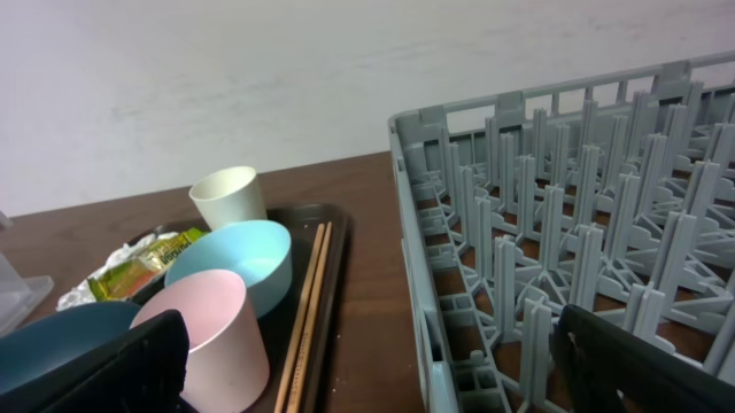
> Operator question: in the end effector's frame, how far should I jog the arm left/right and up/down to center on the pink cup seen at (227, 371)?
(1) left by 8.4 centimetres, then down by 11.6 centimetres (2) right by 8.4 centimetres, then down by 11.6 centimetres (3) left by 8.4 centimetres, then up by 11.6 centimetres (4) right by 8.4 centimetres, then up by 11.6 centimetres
1
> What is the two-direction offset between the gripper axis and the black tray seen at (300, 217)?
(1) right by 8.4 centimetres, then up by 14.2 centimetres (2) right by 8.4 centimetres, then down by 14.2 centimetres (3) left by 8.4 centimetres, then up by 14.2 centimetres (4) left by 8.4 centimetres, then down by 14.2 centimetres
4
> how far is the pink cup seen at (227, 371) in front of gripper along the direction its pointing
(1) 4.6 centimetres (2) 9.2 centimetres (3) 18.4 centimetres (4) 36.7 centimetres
2
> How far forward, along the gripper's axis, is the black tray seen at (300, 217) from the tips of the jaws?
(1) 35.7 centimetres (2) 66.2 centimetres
1
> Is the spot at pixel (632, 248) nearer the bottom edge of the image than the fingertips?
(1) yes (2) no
2
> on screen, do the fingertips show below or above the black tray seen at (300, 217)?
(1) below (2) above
1
